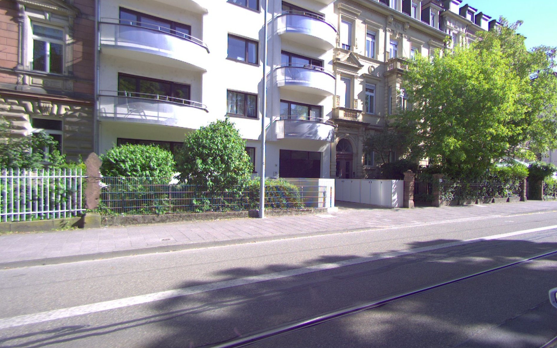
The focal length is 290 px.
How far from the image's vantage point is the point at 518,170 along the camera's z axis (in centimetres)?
2035

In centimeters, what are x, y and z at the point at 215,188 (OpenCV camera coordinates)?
(-208, 46, 961)

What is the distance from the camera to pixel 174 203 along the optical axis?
31.3 ft

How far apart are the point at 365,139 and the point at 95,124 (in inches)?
565

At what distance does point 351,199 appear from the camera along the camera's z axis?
15.9 meters

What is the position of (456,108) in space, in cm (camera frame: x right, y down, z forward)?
(941, -336, 1541)

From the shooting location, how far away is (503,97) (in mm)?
13778

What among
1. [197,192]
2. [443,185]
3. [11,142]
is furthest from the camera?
[443,185]

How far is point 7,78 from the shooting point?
1130 centimetres

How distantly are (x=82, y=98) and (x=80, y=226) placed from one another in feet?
24.7

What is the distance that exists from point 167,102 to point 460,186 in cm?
1657

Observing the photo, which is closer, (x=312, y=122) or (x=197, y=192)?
(x=197, y=192)

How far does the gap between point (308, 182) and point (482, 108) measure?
36.0 ft

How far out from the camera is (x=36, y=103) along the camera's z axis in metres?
11.7

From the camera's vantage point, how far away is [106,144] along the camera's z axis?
12854 millimetres

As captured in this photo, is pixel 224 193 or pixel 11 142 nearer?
pixel 224 193

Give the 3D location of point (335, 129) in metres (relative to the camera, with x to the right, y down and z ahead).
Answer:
(3.72, -2.84, 19.14)

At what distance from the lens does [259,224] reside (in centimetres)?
829

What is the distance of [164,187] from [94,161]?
2023 mm

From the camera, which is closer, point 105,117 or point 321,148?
point 105,117

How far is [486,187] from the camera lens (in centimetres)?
1846

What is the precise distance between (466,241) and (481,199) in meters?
13.8

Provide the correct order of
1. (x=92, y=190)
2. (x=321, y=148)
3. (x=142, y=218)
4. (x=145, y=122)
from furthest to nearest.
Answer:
(x=321, y=148)
(x=145, y=122)
(x=142, y=218)
(x=92, y=190)
